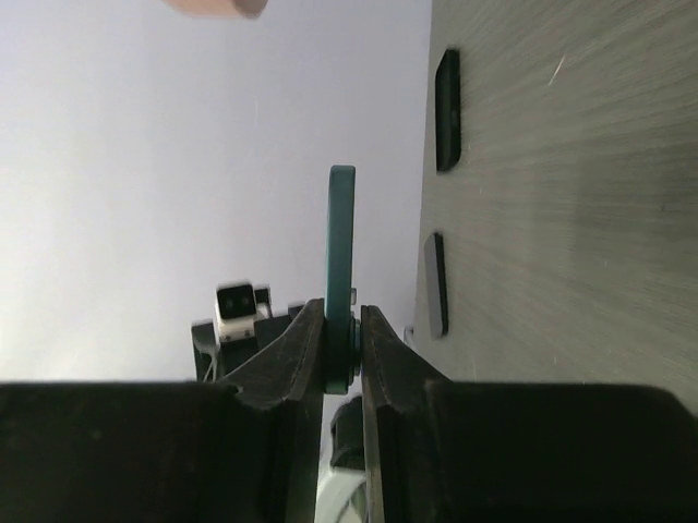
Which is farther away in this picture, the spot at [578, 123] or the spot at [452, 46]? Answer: The spot at [452, 46]
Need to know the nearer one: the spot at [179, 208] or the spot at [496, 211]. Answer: The spot at [496, 211]
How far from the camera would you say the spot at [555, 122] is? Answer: 29.7 centimetres
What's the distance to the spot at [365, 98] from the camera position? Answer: 74.3 centimetres
